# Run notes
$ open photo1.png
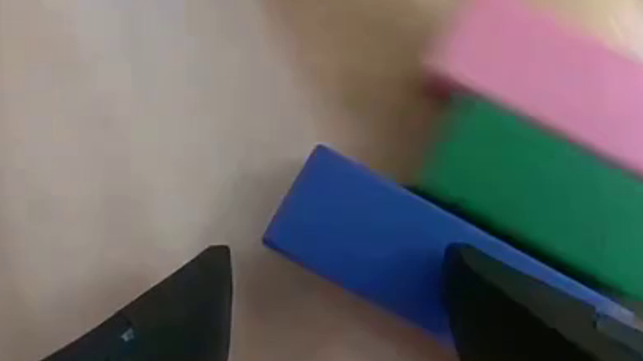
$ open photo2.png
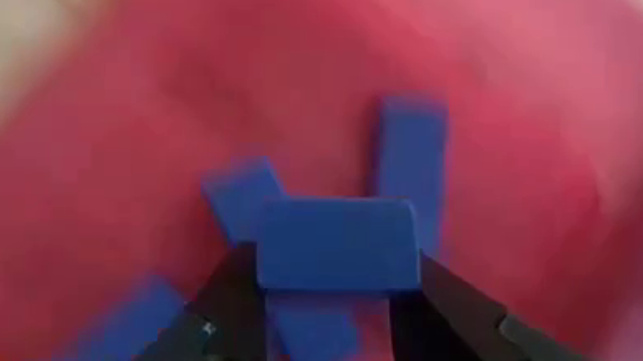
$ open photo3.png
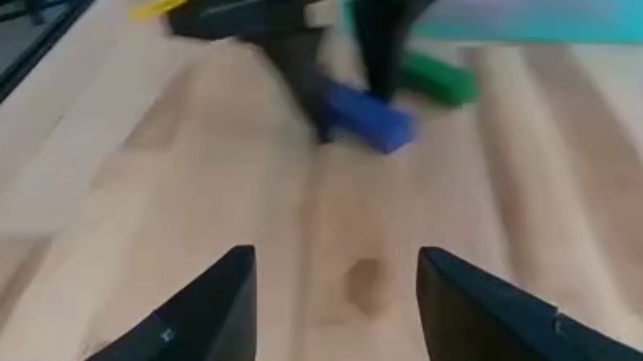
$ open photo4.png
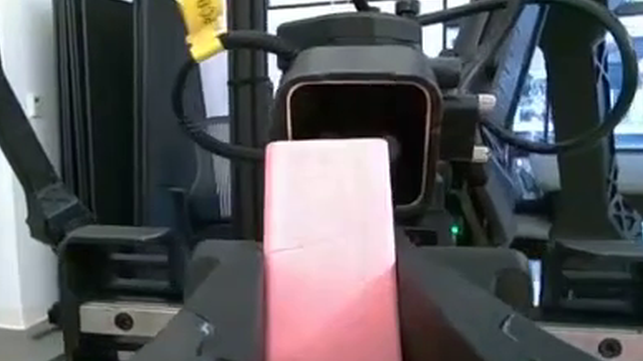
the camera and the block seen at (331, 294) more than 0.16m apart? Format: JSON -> {"answer": false}
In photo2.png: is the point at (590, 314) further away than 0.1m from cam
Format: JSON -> {"answer": true}
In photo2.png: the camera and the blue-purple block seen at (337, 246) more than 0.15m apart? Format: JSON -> {"answer": false}
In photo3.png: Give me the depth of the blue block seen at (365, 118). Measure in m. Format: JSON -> {"answer_m": 0.311}
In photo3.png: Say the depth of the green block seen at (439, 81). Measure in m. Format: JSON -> {"answer_m": 0.341}
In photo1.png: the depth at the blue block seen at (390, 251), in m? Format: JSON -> {"answer_m": 0.100}
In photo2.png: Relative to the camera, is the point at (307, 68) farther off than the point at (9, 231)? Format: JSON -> {"answer": true}
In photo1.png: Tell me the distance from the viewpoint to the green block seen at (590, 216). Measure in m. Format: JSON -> {"answer_m": 0.099}
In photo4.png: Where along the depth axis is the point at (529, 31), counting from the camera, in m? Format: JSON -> {"answer_m": 0.369}
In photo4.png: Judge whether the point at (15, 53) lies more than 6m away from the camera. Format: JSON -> {"answer": false}
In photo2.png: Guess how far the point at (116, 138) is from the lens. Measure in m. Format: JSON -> {"answer_m": 0.188}
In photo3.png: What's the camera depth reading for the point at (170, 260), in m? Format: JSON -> {"answer_m": 0.254}
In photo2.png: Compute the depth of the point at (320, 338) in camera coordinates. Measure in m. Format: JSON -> {"answer_m": 0.179}
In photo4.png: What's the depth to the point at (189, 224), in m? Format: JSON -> {"answer_m": 2.522}
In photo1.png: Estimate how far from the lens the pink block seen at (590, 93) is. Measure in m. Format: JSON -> {"answer_m": 0.104}
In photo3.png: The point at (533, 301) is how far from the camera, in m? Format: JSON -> {"answer_m": 0.082}
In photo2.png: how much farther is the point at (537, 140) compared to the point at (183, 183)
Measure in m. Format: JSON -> {"answer_m": 0.031}
